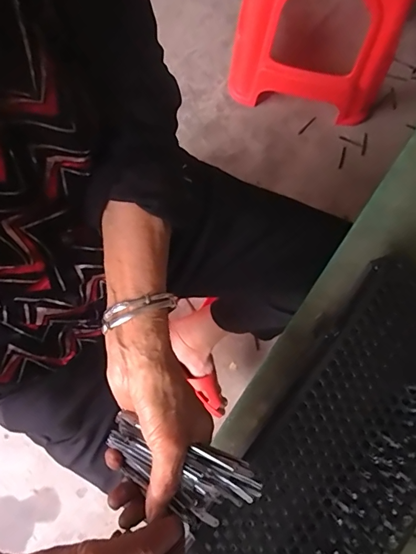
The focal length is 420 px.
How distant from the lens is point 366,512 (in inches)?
13.57

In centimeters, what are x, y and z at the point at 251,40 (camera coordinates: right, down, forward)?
(11.0, -59.4, 104.3)

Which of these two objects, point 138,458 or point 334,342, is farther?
point 334,342

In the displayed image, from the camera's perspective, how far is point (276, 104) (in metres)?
1.19

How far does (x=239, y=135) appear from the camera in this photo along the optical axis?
117.2cm

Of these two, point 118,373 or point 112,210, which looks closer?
point 118,373

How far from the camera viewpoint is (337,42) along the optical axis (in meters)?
1.29

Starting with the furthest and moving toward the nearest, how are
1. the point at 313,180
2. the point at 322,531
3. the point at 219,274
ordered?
the point at 313,180 > the point at 219,274 > the point at 322,531

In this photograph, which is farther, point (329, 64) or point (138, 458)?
point (329, 64)

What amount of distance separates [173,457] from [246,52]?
106.9 cm

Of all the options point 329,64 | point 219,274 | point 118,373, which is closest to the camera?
point 118,373

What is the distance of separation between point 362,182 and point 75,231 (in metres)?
0.98

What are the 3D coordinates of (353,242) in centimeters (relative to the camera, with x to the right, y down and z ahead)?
(16.9, -4.0, 48.4)

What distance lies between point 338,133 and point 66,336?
102.0 centimetres

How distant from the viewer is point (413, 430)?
0.36 m

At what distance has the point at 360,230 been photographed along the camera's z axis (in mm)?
482

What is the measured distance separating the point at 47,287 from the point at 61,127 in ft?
0.49

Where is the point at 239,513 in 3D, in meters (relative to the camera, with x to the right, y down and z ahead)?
(0.026, 0.201, 0.352)

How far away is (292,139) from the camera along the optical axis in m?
1.18

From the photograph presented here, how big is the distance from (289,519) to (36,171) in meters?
0.34

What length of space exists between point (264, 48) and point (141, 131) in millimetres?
825

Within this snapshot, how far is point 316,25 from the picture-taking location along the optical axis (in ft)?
4.16

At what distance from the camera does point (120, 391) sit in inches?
12.48
